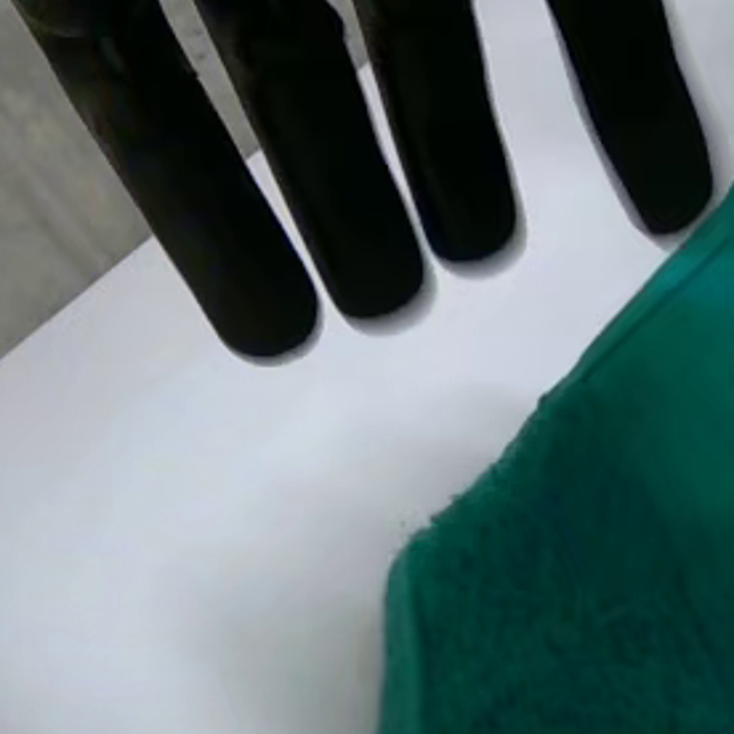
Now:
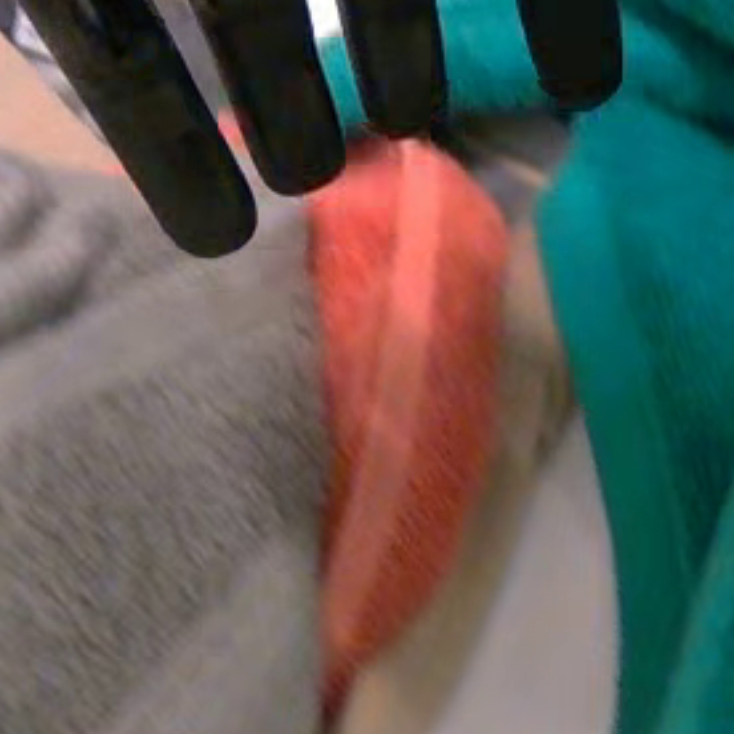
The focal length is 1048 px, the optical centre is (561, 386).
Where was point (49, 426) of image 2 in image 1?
out of view
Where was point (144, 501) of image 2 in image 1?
out of view
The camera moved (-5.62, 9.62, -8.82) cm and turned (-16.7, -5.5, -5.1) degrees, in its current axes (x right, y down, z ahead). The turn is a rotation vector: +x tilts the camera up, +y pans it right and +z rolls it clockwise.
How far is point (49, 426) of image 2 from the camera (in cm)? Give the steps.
Same point in image 1: out of view, so can't triangulate
Estimated depth ≈ 19.5 cm
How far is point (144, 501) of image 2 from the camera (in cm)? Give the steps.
Same point in image 1: out of view, so can't triangulate
Estimated depth ≈ 19.7 cm
